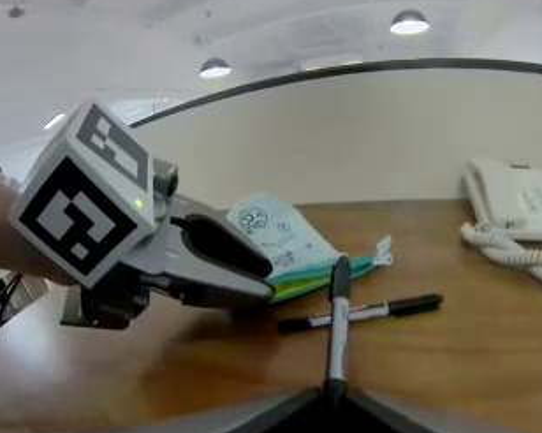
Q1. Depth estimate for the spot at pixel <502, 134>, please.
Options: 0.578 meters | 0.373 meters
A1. 0.373 meters

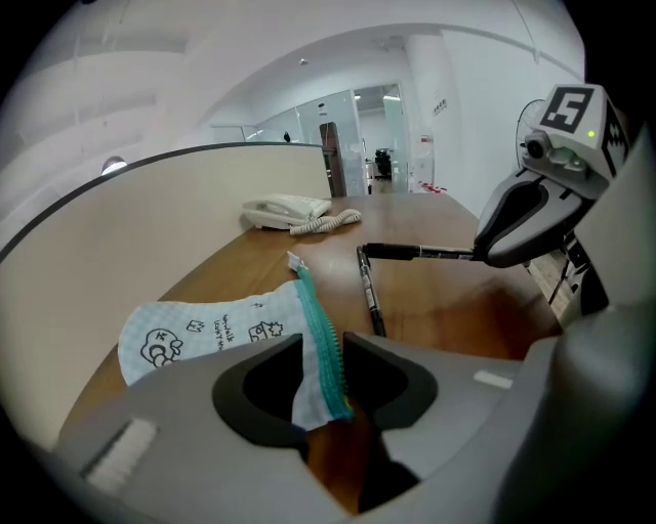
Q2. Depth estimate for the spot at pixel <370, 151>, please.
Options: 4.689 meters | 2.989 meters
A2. 2.989 meters

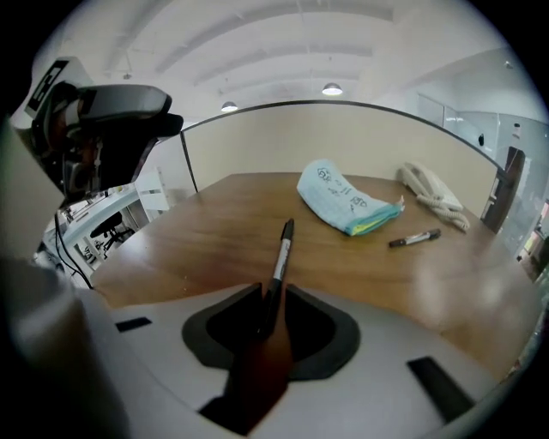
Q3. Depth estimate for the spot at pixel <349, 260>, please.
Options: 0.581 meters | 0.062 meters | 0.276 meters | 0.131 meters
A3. 0.131 meters

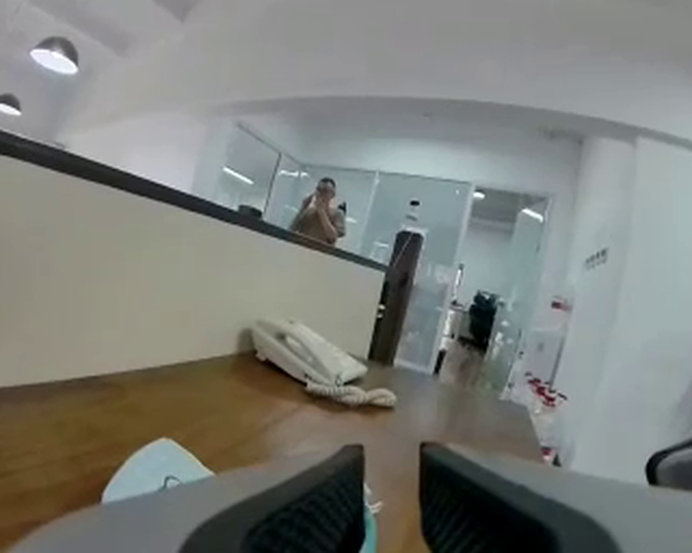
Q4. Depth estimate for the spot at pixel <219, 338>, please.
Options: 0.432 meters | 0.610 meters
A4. 0.610 meters

